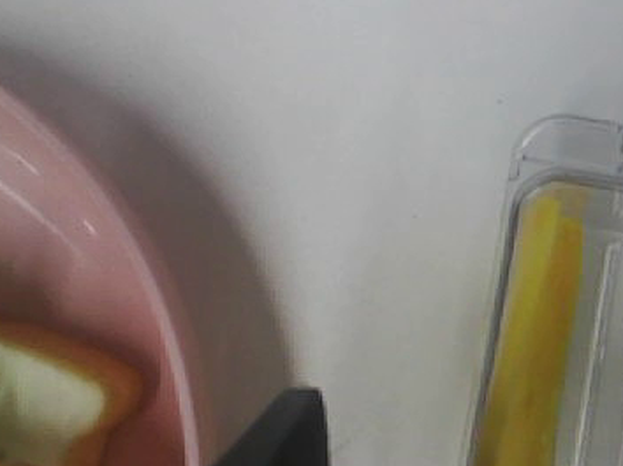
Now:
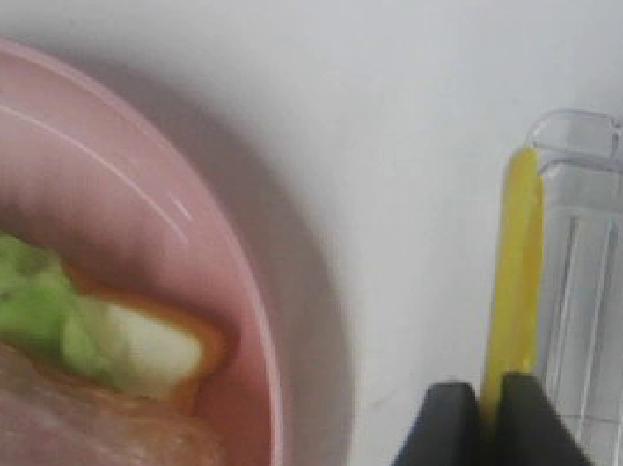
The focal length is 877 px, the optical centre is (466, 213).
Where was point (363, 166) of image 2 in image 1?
[312, 173]
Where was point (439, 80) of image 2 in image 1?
[404, 70]
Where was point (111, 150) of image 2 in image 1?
[1, 151]
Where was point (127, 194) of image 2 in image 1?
[21, 205]
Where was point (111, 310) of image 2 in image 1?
out of view
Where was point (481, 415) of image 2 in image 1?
on the gripper
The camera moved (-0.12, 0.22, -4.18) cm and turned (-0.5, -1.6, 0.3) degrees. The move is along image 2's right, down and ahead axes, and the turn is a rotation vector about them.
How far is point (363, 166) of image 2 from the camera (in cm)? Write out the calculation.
In image 1: (312, 173)
Lens distortion: small
Without the rotation = (312, 173) rotated by (0.5, 1.6, -0.3) degrees = (337, 166)
Parallax in x = 337 - 363 = -26 px
Pixels from centre = 337 - 466 = -129 px
Depth = (focal length × move right - pixels from centre × move ahead) / parallax = (877 × (-0.12) - (-129) × (-4.18)) / (-26) = (-105.24 - 539.22) / (-26) = -644.46 / (-26) = 24.8 cm
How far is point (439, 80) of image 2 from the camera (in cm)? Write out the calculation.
In image 1: (404, 70)
Lens distortion: small
Without the rotation = (404, 70) rotated by (0.5, 1.6, -0.3) degrees = (428, 63)
Parallax in y = 63 - 80 = -17 px
Pixels from centre = 63 - 213 = -150 px
Depth = (focal length × move down - pixels from centre × move ahead) / parallax = (877 × 0.22 - (-150) × (-4.18)) / (-17) = (192.94 - 627) / (-17) = -434.06 / (-17) = 25.5 cm
